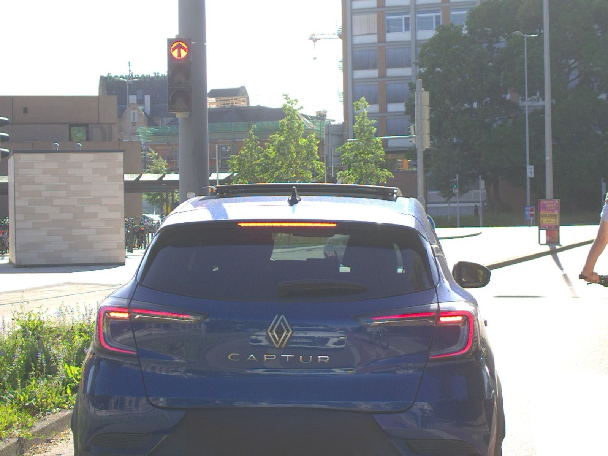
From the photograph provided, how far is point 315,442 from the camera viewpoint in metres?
5.09

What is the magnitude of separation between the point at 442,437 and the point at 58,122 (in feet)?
217

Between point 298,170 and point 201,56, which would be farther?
point 298,170

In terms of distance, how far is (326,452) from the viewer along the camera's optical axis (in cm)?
504

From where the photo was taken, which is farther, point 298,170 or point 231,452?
point 298,170

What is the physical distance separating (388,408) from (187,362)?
78 centimetres

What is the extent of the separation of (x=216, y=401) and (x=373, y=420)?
60 cm

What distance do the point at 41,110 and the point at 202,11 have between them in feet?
185

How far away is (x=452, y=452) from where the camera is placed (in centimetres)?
495

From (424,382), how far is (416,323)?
228 mm

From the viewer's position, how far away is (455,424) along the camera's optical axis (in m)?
4.93

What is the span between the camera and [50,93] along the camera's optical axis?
6944 centimetres

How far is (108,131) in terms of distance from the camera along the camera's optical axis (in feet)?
230

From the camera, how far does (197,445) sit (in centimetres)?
497

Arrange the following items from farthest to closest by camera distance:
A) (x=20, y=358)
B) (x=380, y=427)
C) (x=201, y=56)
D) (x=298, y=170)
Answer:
(x=298, y=170) → (x=201, y=56) → (x=20, y=358) → (x=380, y=427)

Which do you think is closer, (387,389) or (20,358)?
(387,389)

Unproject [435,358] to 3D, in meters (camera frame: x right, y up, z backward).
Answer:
(0.51, -0.50, -5.04)

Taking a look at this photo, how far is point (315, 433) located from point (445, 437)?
50cm

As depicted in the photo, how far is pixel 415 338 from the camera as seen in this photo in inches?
198

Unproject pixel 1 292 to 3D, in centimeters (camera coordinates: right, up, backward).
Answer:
(-544, -116, -2335)

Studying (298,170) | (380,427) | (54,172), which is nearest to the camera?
(380,427)

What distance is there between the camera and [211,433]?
16.2 ft

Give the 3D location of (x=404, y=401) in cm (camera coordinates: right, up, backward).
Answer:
(38, -65, -492)
